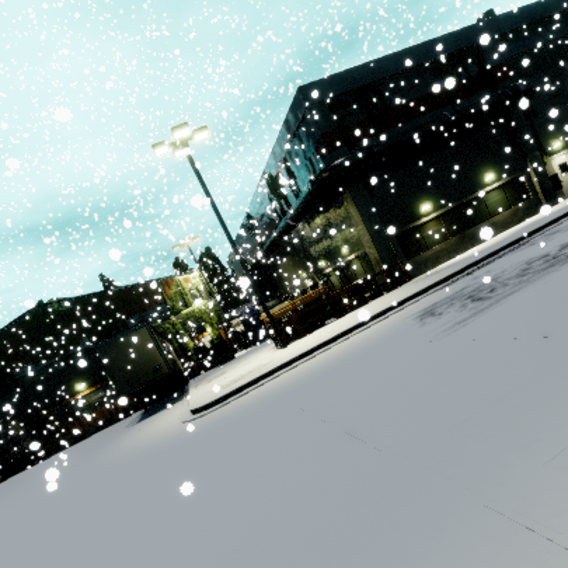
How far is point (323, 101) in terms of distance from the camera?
2360 centimetres

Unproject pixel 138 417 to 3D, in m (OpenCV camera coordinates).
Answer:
(-8.03, 7.49, 24.87)

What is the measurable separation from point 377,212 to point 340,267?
20.8 feet

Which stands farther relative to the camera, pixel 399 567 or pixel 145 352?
pixel 145 352

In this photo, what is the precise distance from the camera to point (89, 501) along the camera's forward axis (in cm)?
1011

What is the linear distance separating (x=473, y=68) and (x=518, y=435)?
2718 centimetres

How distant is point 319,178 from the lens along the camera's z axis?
2309 centimetres

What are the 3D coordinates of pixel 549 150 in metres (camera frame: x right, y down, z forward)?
(15.64, -7.72, 26.43)

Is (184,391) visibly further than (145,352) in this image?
Yes

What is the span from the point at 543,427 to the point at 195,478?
19.4 feet

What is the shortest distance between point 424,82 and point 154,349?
20.0m

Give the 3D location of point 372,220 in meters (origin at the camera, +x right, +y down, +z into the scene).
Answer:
(4.59, -3.11, 23.26)

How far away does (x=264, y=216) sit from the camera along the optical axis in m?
39.8

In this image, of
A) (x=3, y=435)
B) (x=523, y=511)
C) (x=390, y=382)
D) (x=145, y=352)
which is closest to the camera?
(x=523, y=511)

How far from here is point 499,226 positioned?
2506cm

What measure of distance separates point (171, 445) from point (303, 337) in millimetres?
9670

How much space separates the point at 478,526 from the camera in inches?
116

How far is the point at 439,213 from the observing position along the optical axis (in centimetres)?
2442

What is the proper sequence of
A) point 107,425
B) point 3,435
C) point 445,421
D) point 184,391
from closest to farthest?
point 445,421, point 184,391, point 3,435, point 107,425

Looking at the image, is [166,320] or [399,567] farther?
[166,320]

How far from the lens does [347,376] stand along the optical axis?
9.73 m

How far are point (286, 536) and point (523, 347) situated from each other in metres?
4.22

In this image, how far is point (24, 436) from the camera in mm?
33254
